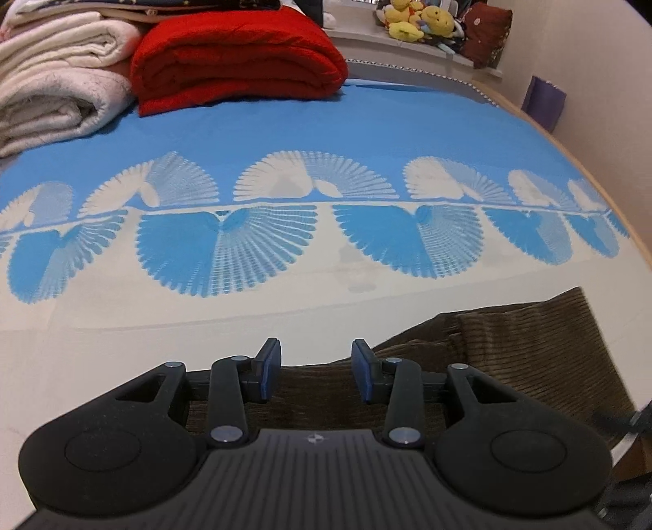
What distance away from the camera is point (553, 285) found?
0.440 metres

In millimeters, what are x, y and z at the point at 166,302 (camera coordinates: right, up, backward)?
(-192, -32, -348)

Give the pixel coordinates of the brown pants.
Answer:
[529, 346]

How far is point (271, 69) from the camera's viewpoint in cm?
67.2

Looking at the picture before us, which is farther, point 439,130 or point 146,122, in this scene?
point 439,130

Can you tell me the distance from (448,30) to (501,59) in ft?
1.141

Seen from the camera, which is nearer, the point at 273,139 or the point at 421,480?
the point at 421,480

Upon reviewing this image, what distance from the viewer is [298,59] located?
2.135 feet

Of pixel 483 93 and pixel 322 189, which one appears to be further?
pixel 483 93

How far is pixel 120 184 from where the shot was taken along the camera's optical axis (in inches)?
19.05

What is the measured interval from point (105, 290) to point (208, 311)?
0.160 m

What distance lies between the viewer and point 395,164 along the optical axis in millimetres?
601

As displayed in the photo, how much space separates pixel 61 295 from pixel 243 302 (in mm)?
284

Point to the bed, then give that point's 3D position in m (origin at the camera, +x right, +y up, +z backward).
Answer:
(163, 310), at (-0.194, -0.041, -0.340)

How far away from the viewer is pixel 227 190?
49.1cm

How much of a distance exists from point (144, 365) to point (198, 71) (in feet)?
2.383

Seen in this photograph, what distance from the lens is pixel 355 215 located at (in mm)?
485

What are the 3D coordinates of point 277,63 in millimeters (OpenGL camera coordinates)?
(-115, 559, -657)

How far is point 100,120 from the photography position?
58.6cm
